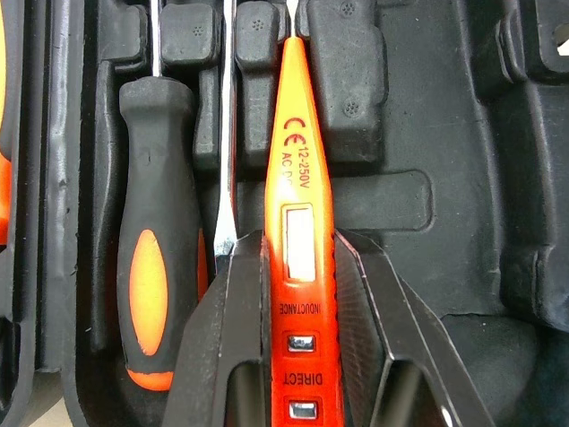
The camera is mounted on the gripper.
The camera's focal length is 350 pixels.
| the spot at [155, 91] depth | 9.9 cm |
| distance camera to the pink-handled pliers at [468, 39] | No pink-handled pliers in this image |
| lens-to-screwdriver at [154, 294] distance | 9.1 cm |
| dist the spot at [344, 239] to the orange voltage tester at [297, 169] | 2.2 cm |
| the spot at [294, 119] depth | 9.6 cm |
